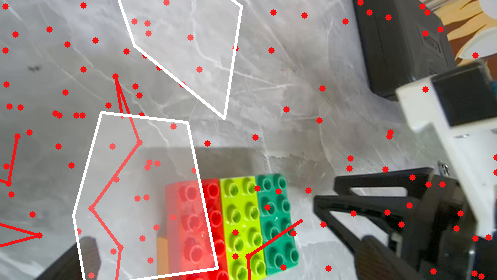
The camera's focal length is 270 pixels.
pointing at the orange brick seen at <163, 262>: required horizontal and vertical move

left by 1.6 inches; down by 3.2 inches

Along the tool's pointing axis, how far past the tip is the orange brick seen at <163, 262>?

2.0 inches

